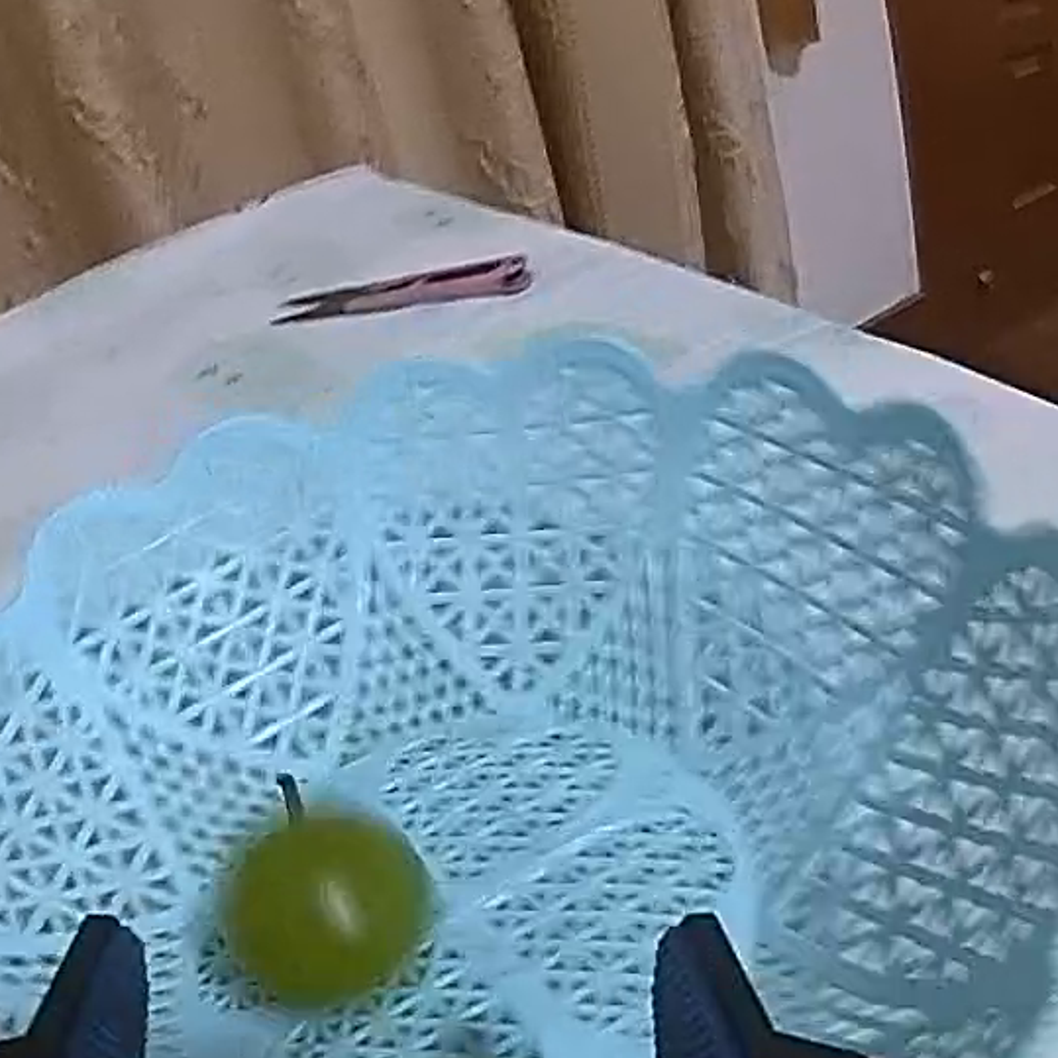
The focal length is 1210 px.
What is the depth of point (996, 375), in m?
1.627
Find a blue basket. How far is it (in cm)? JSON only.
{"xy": [876, 615], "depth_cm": 19.7}
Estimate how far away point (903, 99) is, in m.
1.372
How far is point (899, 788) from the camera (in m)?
0.180
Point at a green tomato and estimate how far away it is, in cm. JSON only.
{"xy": [320, 903], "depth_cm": 18.1}
